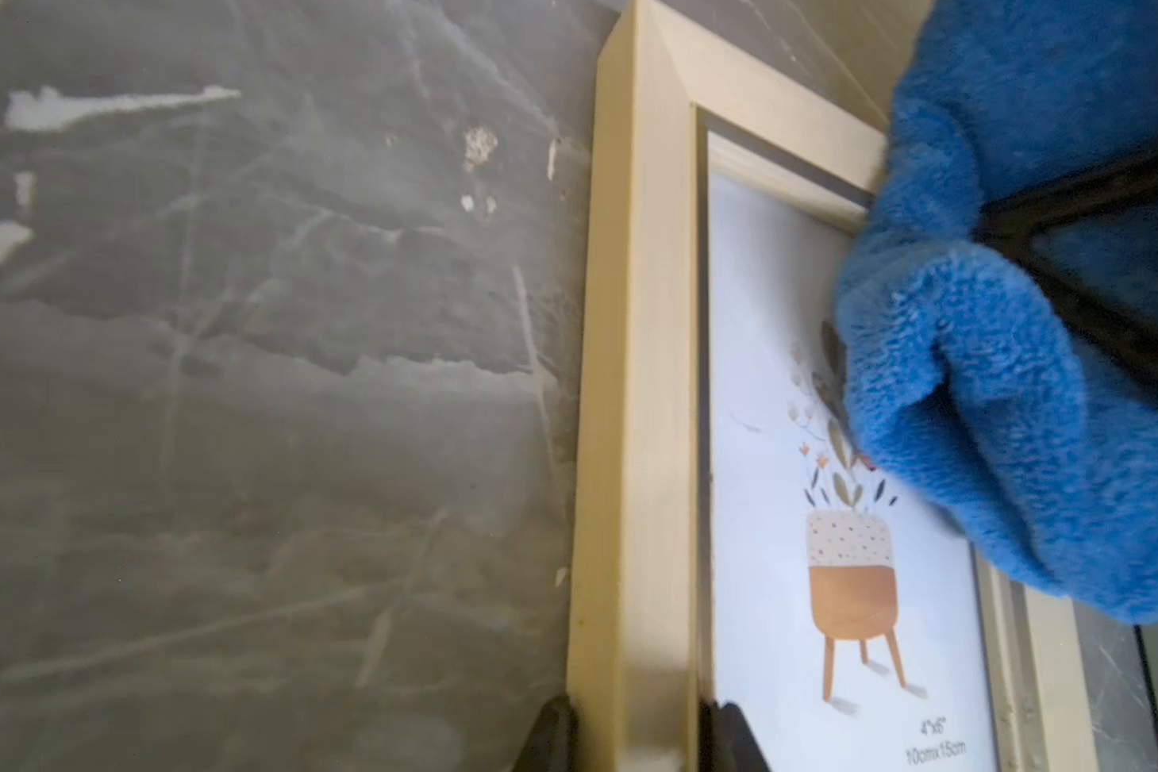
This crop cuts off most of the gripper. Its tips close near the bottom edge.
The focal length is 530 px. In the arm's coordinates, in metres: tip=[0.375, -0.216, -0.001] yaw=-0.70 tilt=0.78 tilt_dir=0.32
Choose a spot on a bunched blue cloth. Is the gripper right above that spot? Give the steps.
Bunched blue cloth: at (1016, 401)
Going straight down, the gripper lands at: (622, 737)
Offset right in the image ~ 0.070 m
Offset up in the image ~ 0.058 m
Image right, in the arm's axes = (cos(yaw), sin(yaw)) = (cos(-0.70), sin(-0.70)) = (0.765, -0.644)
Image up, in the arm's axes = (-sin(yaw), cos(yaw)) = (0.644, 0.765)
Move = offset right * image right + offset up * image up = 0.070 * (0.765, -0.644) + 0.058 * (0.644, 0.765) = (0.091, -0.001) m
Target = tip + move = (0.375, -0.216) + (0.091, -0.001) = (0.466, -0.217) m
Length of the move = sqrt(0.091**2 + (-0.001)**2) = 0.091 m
Lined up (within 0.02 m)? 0.091 >= 0.02, so no
